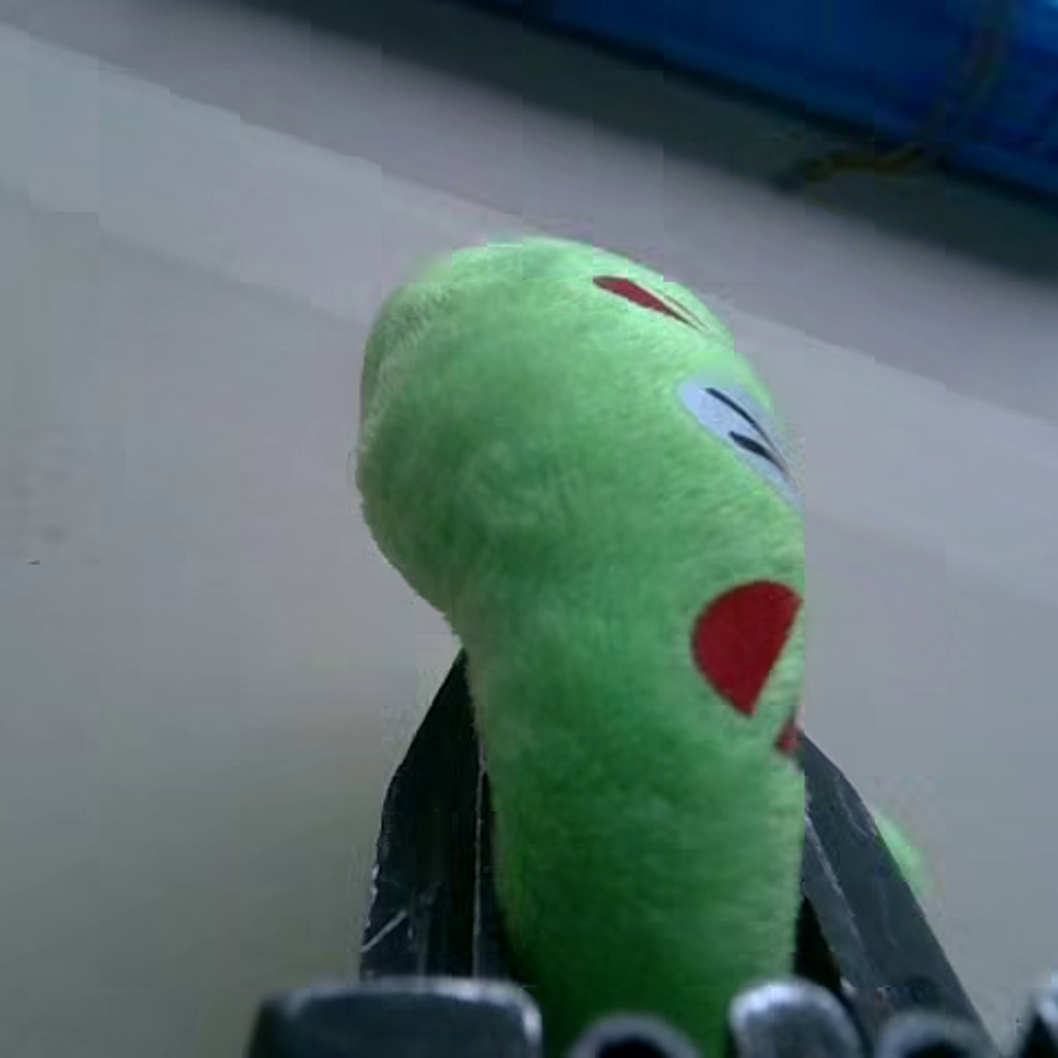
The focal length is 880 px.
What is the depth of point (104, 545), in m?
0.14
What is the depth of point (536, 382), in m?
0.07
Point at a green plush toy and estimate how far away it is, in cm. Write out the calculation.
Pixel: (574, 474)
Edge pixels: (472, 691), (803, 583)
Span in pixels = √((803 - 472)² + (691 - 583)²) = 348 px
Actual span ≈ 2.5 cm
Distance = focal length × actual span / span in pixels = 880 × 2.5 / 348 = 6.3 cm
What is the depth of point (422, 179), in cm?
22.3
